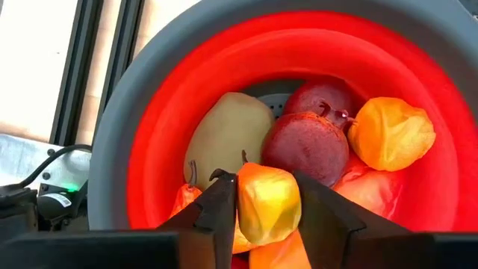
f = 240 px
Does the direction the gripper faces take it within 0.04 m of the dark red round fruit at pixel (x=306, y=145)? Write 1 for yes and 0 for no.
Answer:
1
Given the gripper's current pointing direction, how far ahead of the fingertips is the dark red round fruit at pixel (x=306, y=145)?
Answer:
around 7 mm
